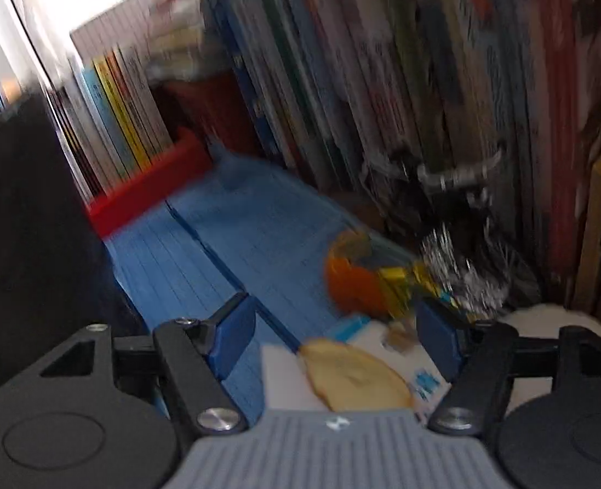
[request] So how far away from us is the orange wrapper near x=355, y=282 in this picture?
[reply] Roughly 27.0 cm from the viewpoint.
[request] So how far away from us is the spot at pixel x=524, y=185 in this picture?
[reply] Roughly 22.4 cm from the viewpoint.
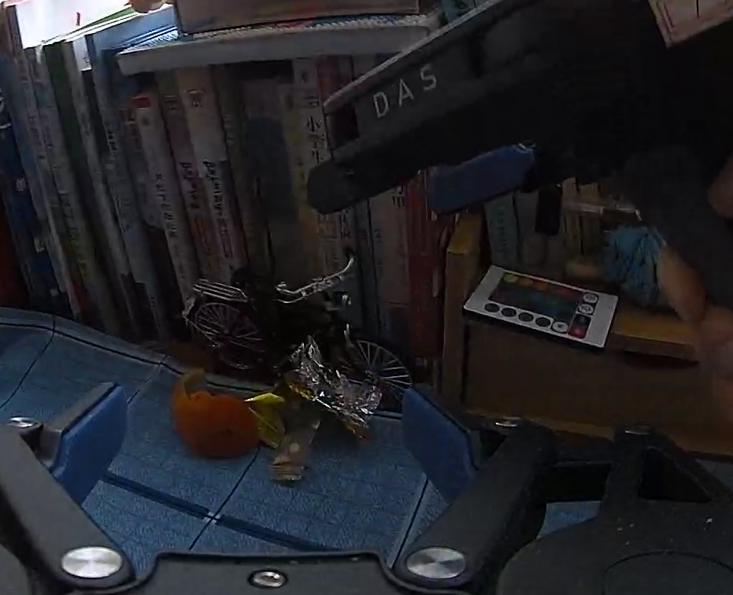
[request] So how far away from us is the spot at pixel x=144, y=366 in this picture?
[reply] Roughly 43.2 cm from the viewpoint.
[request] So how far away from us is the orange peel near x=211, y=421 in this picture?
[reply] Roughly 35.6 cm from the viewpoint.
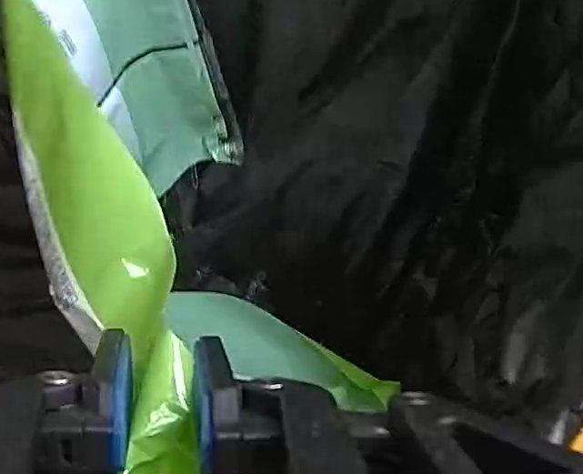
[request] So how far away from us is the spot at pixel x=530, y=134 in this picture?
[reply] Roughly 19.8 cm from the viewpoint.
[request] So how far away from us is the spot at pixel x=97, y=437 in this picture?
[reply] Roughly 8.8 cm from the viewpoint.
